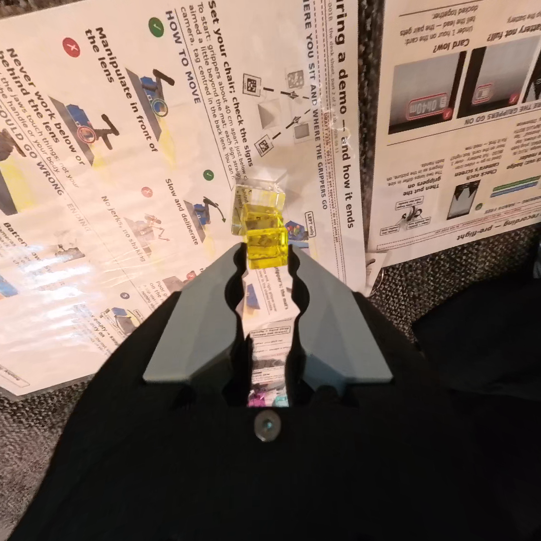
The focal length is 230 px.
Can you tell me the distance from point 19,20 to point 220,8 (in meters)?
0.11

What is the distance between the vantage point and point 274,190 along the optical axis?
168 mm

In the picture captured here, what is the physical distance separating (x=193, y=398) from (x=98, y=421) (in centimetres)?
2.2

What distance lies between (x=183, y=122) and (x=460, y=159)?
25.8cm

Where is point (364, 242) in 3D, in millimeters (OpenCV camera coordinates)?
(105, -31, 252)

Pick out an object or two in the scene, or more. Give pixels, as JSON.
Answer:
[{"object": "clear block", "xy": [260, 202]}, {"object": "yellow transparent block", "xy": [267, 247]}]

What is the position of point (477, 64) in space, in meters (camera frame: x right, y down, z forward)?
(0.167, -0.166, 0.183)

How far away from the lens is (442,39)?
6.71 inches

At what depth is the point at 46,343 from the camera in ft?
0.80

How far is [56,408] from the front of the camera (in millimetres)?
297

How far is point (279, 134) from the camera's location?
0.601 ft

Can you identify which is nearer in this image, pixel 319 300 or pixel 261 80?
pixel 319 300

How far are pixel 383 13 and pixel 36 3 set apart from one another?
21.3cm

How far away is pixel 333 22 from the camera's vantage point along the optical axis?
154 millimetres

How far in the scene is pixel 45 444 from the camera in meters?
0.33

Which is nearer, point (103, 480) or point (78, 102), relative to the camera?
point (103, 480)

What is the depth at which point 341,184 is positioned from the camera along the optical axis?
0.21m

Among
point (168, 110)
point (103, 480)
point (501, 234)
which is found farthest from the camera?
point (501, 234)
